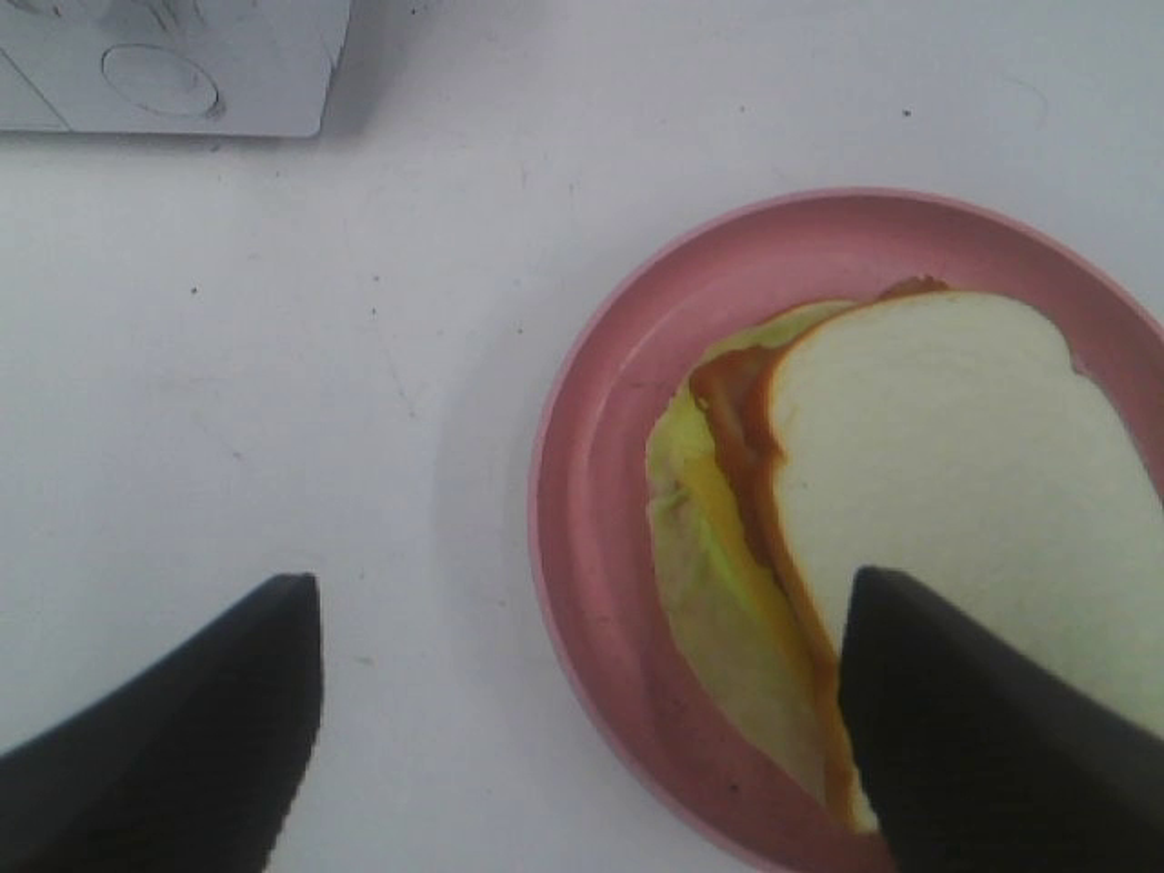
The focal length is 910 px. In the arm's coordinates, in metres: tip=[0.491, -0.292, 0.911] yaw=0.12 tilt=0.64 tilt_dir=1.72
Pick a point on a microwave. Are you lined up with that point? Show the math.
Microwave: pixel (220, 68)
Going straight down, the gripper lands at: (580, 650)
Error right in the image ≈ -0.116 m
Error up in the image ≈ 0.183 m
Image right, in the arm's axes = (cos(yaw), sin(yaw)) = (cos(0.12), sin(0.12)) = (0.993, 0.120)
Image up, in the arm's axes = (-sin(yaw), cos(yaw)) = (-0.120, 0.993)
Move = error right * image right + error up * image up = -0.116 * (0.993, 0.120) + 0.183 * (-0.120, 0.993) = (-0.137, 0.168) m
New position = tip + move = (0.491, -0.292) + (-0.137, 0.168) = (0.354, -0.124) m
Distance to move = sqrt((-0.137)^2 + 0.168^2) = 0.217 m
Lined up (within 0.02 m)? 0.217 >= 0.02, so no
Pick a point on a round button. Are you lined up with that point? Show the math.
Round button: pixel (164, 82)
Going straight down, the gripper lands at: (580, 650)
Error right in the image ≈ -0.138 m
Error up in the image ≈ 0.184 m
Image right, in the arm's axes = (cos(yaw), sin(yaw)) = (cos(0.12), sin(0.12)) = (0.993, 0.120)
Image up, in the arm's axes = (-sin(yaw), cos(yaw)) = (-0.120, 0.993)
Move = error right * image right + error up * image up = -0.138 * (0.993, 0.120) + 0.184 * (-0.120, 0.993) = (-0.159, 0.166) m
New position = tip + move = (0.491, -0.292) + (-0.159, 0.166) = (0.332, -0.126) m
Distance to move = sqrt((-0.159)^2 + 0.166^2) = 0.230 m
Lined up (within 0.02 m)? 0.230 >= 0.02, so no
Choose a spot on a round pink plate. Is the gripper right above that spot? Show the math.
Round pink plate: pixel (773, 255)
Going straight down, the gripper lands at: (580, 650)
Error right in the image ≈ 0.067 m
Error up in the image ≈ 0.132 m
Image right, in the arm's axes = (cos(yaw), sin(yaw)) = (cos(0.12), sin(0.12)) = (0.993, 0.120)
Image up, in the arm's axes = (-sin(yaw), cos(yaw)) = (-0.120, 0.993)
Move = error right * image right + error up * image up = 0.067 * (0.993, 0.120) + 0.132 * (-0.120, 0.993) = (0.051, 0.139) m
New position = tip + move = (0.491, -0.292) + (0.051, 0.139) = (0.542, -0.153) m
Distance to move = sqrt(0.051^2 + 0.139^2) = 0.148 m
Lined up (within 0.02 m)? 0.148 >= 0.02, so no
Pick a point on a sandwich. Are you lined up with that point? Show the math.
Sandwich: pixel (919, 431)
Going straight down, the gripper lands at: (580, 650)
Error right in the image ≈ 0.094 m
Error up in the image ≈ 0.058 m
Image right, in the arm's axes = (cos(yaw), sin(yaw)) = (cos(0.12), sin(0.12)) = (0.993, 0.120)
Image up, in the arm's axes = (-sin(yaw), cos(yaw)) = (-0.120, 0.993)
Move = error right * image right + error up * image up = 0.094 * (0.993, 0.120) + 0.058 * (-0.120, 0.993) = (0.086, 0.069) m
New position = tip + move = (0.491, -0.292) + (0.086, 0.069) = (0.577, -0.223) m
Distance to move = sqrt(0.086^2 + 0.069^2) = 0.110 m
Lined up (within 0.02 m)? 0.110 >= 0.02, so no
